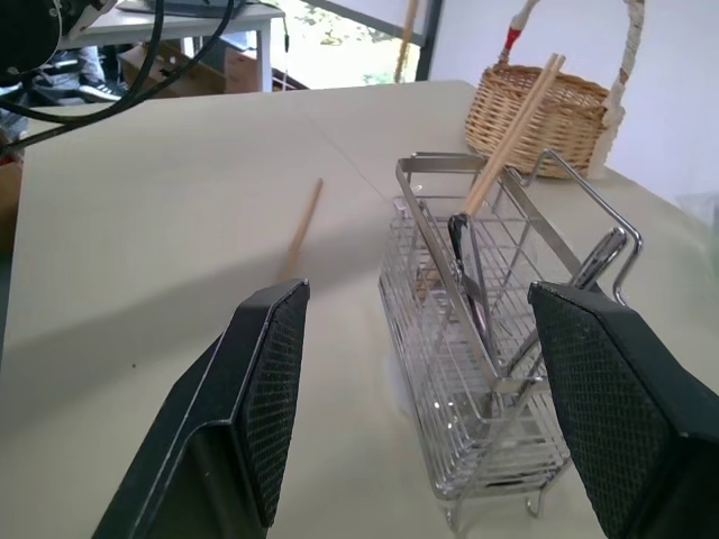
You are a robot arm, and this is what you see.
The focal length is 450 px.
- What's the distance to the point at <243, 514> from the camera position?
- About 64 mm.
- The point at <374, 396> and the point at <628, 463>: distance?
- About 277 mm.
- checking depth order, the point at <493, 102> or the point at <628, 463> nearer the camera?
- The point at <628, 463>.
